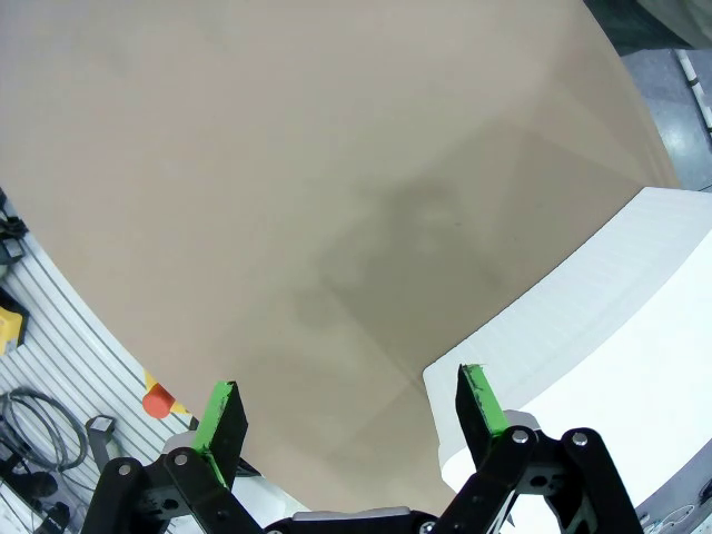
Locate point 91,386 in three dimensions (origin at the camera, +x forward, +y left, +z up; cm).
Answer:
(52.7, 42.2, -17.7)

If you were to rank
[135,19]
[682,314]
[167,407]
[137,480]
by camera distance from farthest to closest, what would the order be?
[167,407] > [135,19] > [682,314] > [137,480]

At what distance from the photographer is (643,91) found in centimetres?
109.5

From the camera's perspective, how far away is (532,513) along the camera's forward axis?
30.8 centimetres

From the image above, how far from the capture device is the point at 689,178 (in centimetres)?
117.5

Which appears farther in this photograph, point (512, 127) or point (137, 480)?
point (512, 127)

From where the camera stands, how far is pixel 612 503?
0.067 m

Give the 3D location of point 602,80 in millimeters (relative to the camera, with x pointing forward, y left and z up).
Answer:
(313, -244, 193)

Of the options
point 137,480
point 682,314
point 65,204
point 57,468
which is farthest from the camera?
point 57,468

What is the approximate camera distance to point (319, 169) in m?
0.332

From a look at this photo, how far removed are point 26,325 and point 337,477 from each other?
1.778 feet

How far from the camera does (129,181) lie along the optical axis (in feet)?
1.068

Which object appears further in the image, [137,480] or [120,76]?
[120,76]

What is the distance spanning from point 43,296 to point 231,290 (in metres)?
0.387

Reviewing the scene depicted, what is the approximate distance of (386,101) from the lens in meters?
0.318

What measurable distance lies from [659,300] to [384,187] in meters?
0.239

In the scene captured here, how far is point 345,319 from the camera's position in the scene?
0.370 metres

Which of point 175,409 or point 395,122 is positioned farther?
point 175,409

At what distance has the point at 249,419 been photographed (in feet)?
1.297

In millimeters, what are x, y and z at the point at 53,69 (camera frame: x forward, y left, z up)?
(286, 308, 210)

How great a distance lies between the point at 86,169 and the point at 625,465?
1.902 feet

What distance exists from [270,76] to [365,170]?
116mm

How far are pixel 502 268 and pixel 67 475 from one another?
0.840m
